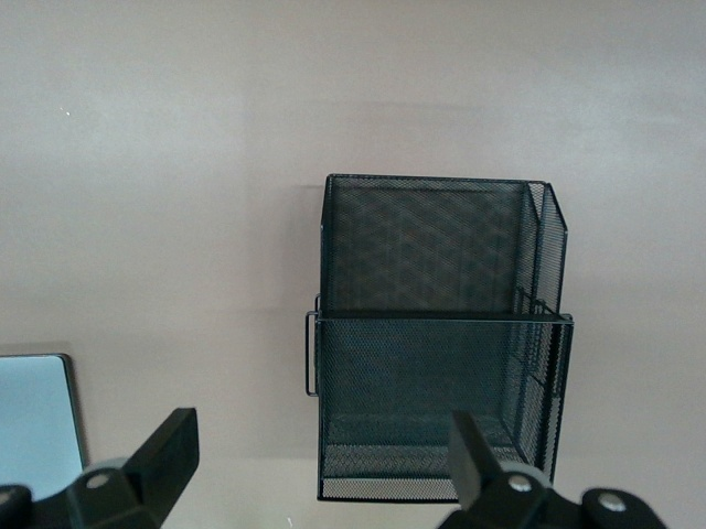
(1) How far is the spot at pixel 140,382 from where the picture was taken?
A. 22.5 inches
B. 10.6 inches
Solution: A.
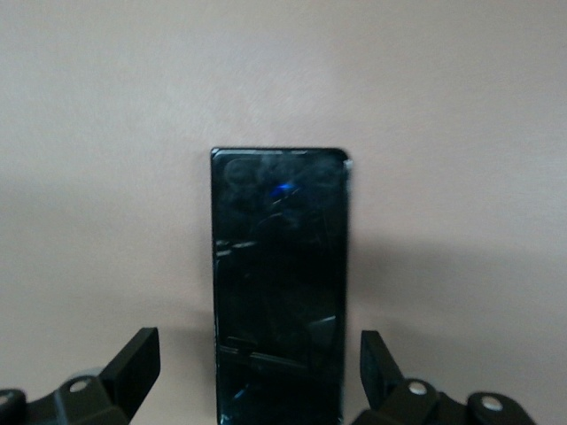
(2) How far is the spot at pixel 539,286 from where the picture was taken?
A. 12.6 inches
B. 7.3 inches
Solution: B.
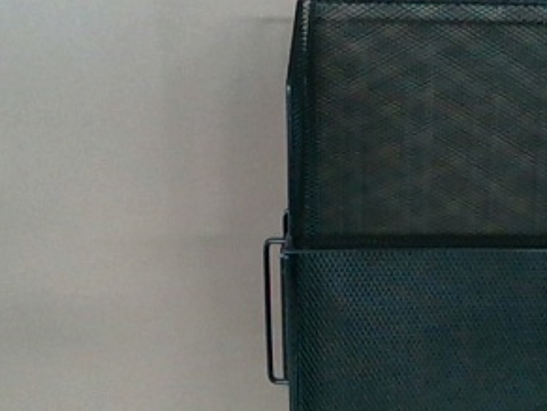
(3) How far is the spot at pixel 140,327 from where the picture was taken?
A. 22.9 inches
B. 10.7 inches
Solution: A.
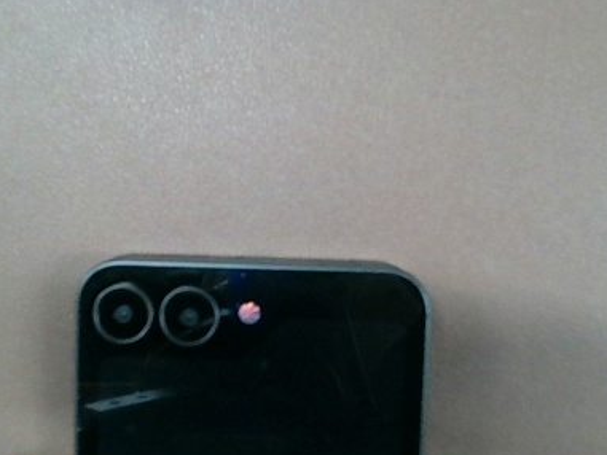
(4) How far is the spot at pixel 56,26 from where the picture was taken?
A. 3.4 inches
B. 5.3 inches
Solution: B.
